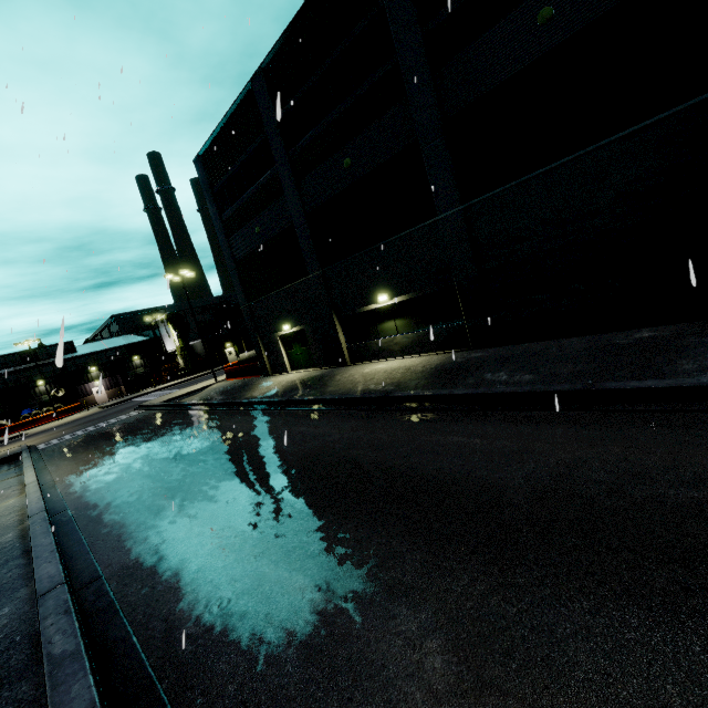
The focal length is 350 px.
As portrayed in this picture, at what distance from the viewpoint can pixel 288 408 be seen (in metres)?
13.0

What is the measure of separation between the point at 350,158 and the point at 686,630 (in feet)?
54.3

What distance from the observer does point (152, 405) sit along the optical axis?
27375mm

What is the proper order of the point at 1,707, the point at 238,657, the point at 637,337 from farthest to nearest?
the point at 637,337, the point at 1,707, the point at 238,657

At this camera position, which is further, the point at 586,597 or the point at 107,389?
the point at 107,389

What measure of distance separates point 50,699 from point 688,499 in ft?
20.9

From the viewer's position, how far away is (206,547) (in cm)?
545

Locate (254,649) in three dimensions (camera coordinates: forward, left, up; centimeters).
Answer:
(339, 95, -283)

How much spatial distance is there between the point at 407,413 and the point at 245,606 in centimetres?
571

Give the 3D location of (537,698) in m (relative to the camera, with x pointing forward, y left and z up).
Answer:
(2.38, -1.23, -2.32)

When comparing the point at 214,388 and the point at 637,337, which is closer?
the point at 637,337

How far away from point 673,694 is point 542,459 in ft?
10.2

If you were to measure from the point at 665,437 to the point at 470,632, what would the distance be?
12.9ft

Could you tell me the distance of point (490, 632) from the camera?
2908 millimetres

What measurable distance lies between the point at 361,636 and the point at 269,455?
5982mm

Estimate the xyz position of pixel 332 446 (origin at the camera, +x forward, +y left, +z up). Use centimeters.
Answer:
(813, 50, -212)

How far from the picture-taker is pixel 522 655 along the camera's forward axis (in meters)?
2.67

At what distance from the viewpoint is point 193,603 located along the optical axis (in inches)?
169

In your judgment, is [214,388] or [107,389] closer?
[214,388]

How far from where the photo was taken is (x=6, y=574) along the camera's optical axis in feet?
22.7

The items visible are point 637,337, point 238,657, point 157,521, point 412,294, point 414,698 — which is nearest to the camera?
point 414,698

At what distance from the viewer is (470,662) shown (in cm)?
273

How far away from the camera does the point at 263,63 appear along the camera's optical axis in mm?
16750
